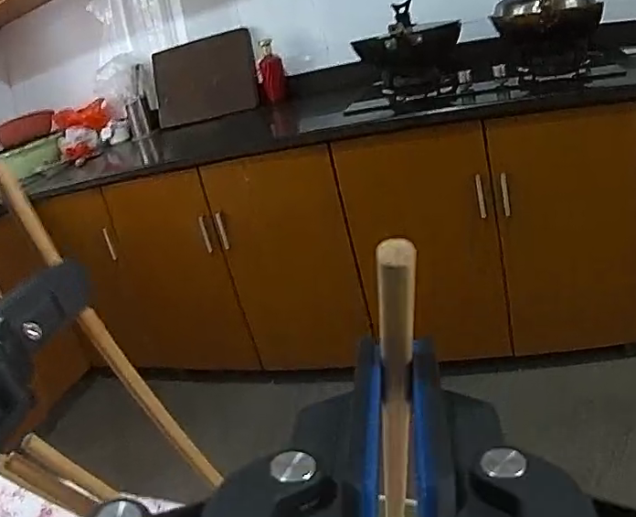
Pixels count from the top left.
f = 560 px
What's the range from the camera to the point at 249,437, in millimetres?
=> about 1551 mm
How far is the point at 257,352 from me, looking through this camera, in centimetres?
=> about 172 cm
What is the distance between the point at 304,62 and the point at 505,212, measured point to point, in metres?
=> about 0.94 m
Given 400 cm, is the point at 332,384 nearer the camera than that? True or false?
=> true
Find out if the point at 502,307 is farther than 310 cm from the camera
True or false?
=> false
